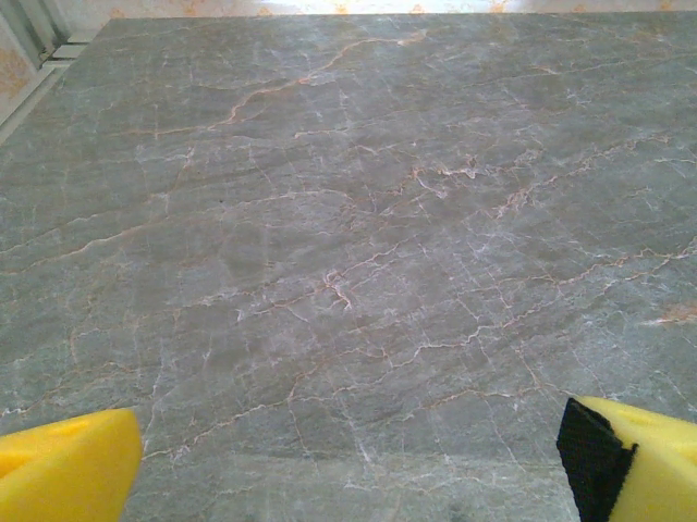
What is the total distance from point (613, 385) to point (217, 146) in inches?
9.62

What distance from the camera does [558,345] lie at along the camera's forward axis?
0.177m

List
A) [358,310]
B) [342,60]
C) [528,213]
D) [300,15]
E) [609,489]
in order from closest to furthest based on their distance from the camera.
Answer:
[609,489], [358,310], [528,213], [342,60], [300,15]

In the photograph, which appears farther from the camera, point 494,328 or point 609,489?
point 494,328

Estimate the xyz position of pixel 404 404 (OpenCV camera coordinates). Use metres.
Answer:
(0.024, 0.055, 0.164)

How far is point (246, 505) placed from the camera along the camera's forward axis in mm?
144

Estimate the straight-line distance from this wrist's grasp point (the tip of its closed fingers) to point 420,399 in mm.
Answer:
79

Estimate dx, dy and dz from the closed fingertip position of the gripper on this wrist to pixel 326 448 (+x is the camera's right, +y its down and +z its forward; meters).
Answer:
(-0.007, 0.033, 0.061)

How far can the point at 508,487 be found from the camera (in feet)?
0.476

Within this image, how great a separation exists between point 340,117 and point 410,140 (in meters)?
0.051

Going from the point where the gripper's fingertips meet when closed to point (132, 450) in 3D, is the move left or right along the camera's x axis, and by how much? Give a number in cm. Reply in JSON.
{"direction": "left", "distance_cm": 4.7}

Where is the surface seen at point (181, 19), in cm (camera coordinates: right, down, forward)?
(-15.0, -22.6, 39.4)

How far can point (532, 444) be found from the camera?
153 millimetres

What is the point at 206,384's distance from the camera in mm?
172

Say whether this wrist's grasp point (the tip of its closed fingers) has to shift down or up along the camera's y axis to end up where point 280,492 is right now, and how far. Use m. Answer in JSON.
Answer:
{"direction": "down", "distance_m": 0.045}

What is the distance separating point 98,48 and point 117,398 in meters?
0.328

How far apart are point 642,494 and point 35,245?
26.4cm

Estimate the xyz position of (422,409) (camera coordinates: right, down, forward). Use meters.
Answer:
(0.030, 0.056, 0.163)

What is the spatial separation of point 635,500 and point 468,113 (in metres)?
0.255

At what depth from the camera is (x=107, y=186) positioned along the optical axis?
0.816 feet

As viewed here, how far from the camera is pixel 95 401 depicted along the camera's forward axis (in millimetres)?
169

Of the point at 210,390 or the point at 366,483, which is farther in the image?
the point at 210,390

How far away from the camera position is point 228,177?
0.250m

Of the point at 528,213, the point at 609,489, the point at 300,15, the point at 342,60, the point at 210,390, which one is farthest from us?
the point at 300,15

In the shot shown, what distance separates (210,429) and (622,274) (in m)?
0.193

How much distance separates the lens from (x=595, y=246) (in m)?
0.209

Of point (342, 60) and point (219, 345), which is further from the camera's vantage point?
point (342, 60)
